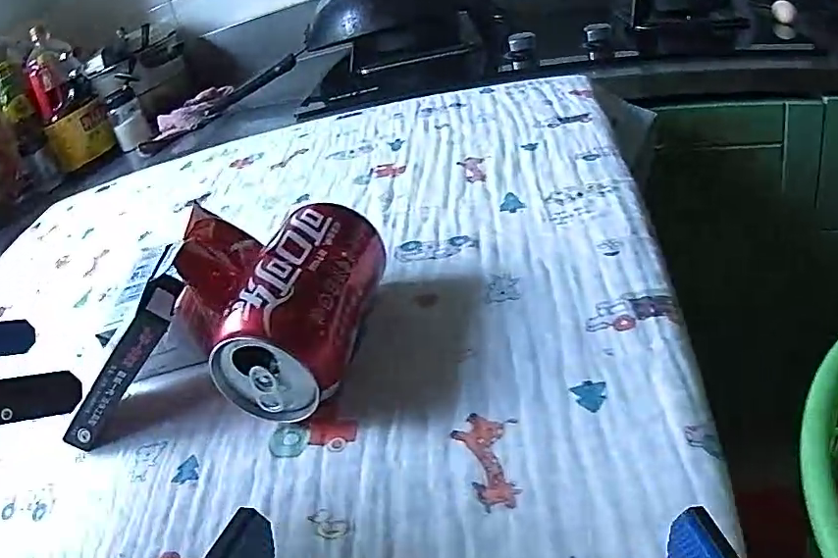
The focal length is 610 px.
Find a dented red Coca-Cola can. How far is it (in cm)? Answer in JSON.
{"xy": [290, 325], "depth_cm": 25.2}
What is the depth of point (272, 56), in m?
1.098
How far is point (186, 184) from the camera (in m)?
0.608
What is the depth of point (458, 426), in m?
0.263
